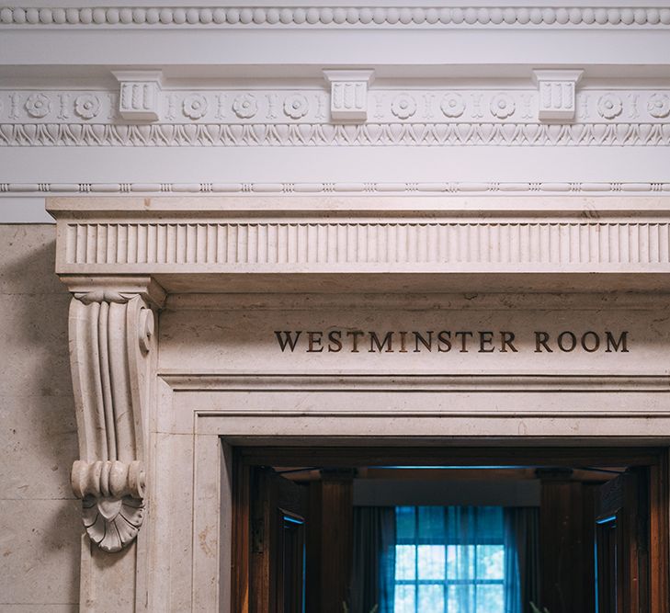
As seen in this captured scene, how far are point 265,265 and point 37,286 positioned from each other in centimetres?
106

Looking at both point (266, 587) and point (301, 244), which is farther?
point (266, 587)

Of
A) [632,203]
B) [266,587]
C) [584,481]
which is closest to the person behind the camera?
[632,203]

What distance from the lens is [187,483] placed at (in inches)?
182

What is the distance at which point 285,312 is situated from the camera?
470cm

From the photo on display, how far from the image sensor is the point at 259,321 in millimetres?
4691

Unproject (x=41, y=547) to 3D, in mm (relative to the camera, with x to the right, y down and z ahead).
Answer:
(-1195, 982, 4547)

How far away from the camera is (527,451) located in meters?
4.87

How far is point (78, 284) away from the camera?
4348mm

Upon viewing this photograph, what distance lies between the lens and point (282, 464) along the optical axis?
504 centimetres

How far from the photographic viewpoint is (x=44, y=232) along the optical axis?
476 centimetres

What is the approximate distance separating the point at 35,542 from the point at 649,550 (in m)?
2.63

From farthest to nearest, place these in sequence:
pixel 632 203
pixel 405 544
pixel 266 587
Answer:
1. pixel 405 544
2. pixel 266 587
3. pixel 632 203

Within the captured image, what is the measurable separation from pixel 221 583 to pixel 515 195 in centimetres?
203

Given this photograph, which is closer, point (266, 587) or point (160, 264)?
point (160, 264)

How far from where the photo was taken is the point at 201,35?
478 cm

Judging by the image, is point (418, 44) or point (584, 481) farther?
point (584, 481)

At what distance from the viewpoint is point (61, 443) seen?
15.1 feet

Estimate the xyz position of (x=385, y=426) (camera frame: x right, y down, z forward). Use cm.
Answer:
(21, 50, 463)

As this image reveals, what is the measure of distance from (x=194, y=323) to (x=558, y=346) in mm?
1522

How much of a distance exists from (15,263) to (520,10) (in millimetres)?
2403

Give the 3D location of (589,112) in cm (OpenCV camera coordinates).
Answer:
(109, -83, 477)

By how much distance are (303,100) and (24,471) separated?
1957 mm
